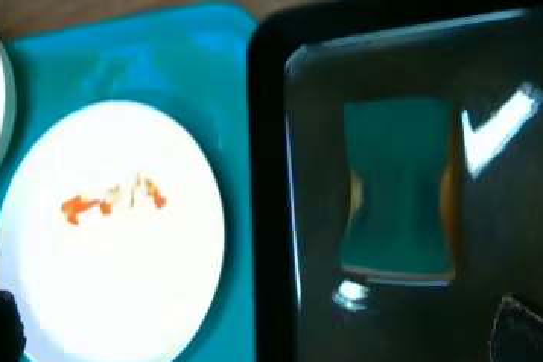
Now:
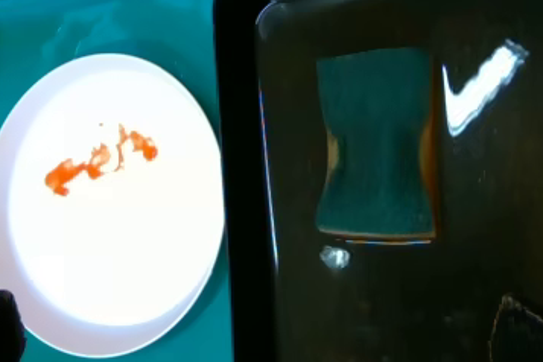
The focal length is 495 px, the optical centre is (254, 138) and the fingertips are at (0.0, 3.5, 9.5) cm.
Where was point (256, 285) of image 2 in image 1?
[279, 310]
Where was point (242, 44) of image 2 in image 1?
[272, 87]
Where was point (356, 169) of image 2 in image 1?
[379, 210]
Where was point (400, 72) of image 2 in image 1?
[422, 120]
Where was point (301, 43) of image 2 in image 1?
[329, 87]
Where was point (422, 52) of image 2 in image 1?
[442, 102]
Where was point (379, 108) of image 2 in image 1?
[402, 153]
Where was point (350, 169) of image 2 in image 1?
[373, 210]
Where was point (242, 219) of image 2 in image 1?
[267, 248]
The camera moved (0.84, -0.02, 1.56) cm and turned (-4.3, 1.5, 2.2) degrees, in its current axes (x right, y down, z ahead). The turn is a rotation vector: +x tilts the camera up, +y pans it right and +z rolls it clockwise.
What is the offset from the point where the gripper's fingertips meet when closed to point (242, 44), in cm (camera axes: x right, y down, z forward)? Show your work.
Same point in image 1: (272, 87)
Lens distortion: small
Corrected for the turn = (272, 87) rotated by (4.3, -1.5, -2.2) degrees = (256, 49)
Parallax in x = 256 - 242 = 14 px
Pixels from centre = 256 - 254 = 2 px
Depth = (focal length * move right - pixels from centre * move ahead) / parallax = (495 * 0.84 - 2 * 1.56) / 14 = (415.8 - 3.12) / 14 = 412.68 / 14 = 29.5 cm
Right of the camera = (x - centre x) * depth / focal length = (242 - 254) * 29.5 / 495 = -0.7 cm
Down from the camera = (y - centre y) * depth / focal length = (44 - 138) * 29.5 / 495 = -5.6 cm
Offset = (right, down, depth) - fingertips = (-0.7, -5.6, 29.5) - (0.0, 3.5, 9.5) = (-0.7, -9.1, 20.0) cm
Is that point where the fingertips would close? no
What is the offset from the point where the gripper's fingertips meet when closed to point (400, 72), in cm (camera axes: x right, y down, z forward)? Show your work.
Same point in image 1: (422, 120)
Lens distortion: small
Corrected for the turn = (422, 120) rotated by (4.3, -1.5, -2.2) degrees = (407, 77)
Parallax in x = 407 - 400 = 7 px, too small to triangulate
Depth ≈ 23.8 cm
Right of the camera = (x - centre x) * depth / focal length = (400 - 254) * 23.8 / 495 = 7.0 cm
Down from the camera = (y - centre y) * depth / focal length = (72 - 138) * 23.8 / 495 = -3.2 cm
Offset = (right, down, depth) - fingertips = (7.0, -3.2, 23.8) - (0.0, 3.5, 9.5) = (7.0, -6.7, 14.3) cm
Is that point where the fingertips would close? no
